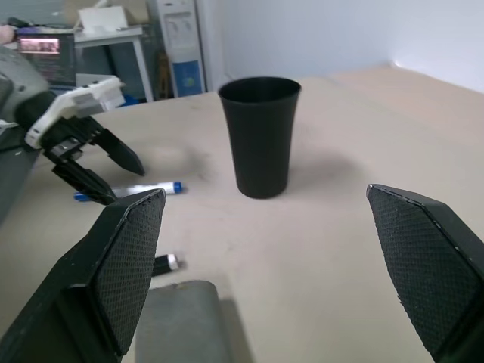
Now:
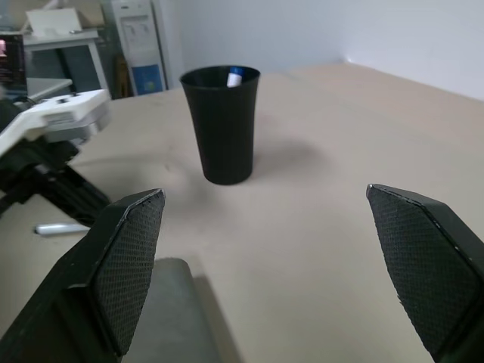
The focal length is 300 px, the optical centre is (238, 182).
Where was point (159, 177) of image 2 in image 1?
[193, 186]
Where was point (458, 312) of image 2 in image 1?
on the gripper
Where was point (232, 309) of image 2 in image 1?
[258, 338]
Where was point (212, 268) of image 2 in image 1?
[240, 289]
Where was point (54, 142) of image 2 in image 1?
moved
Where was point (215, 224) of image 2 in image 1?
[246, 242]
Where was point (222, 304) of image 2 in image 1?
[248, 331]
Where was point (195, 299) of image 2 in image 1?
[221, 326]
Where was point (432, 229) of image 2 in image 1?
on the gripper
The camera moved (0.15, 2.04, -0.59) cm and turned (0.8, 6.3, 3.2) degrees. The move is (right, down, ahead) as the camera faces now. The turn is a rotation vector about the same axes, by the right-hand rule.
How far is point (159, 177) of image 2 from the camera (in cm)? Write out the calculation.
Match in image 1: (193, 186)
Lens distortion: small
With the camera's turn undone = (193, 186) rotated by (-0.8, -6.3, -3.2) degrees = (159, 194)
Shift in y = 194 - 177 = 17 px
Pixels from centre = 194 - 182 = 12 px
Depth = (focal length · move down - pixels from centre · move ahead) / shift = (300 · 2.04 - 12 · (-0.59)) / 17 = (612 - (-7.08)) / 17 = 619.08 / 17 = 36.4 cm
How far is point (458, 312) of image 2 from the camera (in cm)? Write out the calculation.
Match in image 1: it moves with the camera, so can't triangulate
Estimated depth ≈ 6.0 cm
